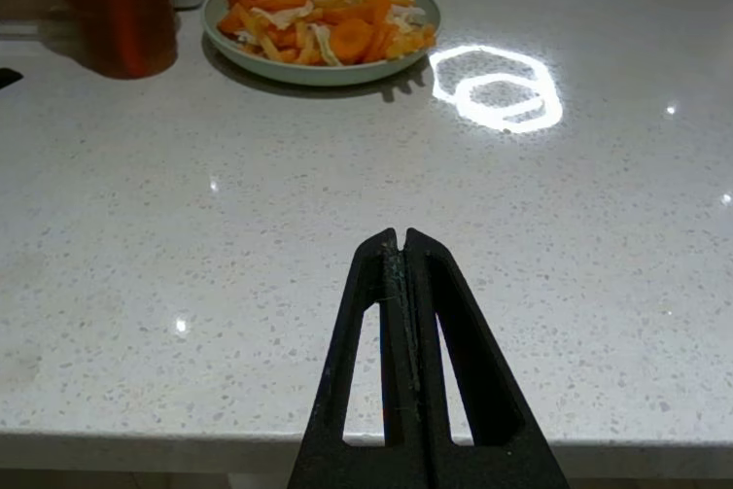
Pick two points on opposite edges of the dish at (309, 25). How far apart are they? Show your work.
Real size ≈ 19.3 cm
Edge pixels: (203, 25), (439, 25)
Apparent size = 439 - 203 = 236 px
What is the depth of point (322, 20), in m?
0.50
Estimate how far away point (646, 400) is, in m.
0.30
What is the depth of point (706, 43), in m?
0.57
